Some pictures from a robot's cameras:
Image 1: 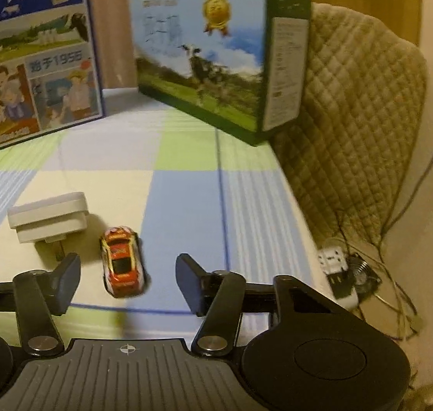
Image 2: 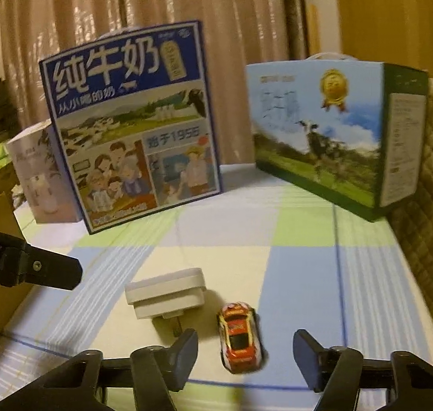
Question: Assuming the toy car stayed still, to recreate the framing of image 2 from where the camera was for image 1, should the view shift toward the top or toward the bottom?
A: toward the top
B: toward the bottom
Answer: A

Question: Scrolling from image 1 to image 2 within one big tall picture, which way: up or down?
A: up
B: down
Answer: A

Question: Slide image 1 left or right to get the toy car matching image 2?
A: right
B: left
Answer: A

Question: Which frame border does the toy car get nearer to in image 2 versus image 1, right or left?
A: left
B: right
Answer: B

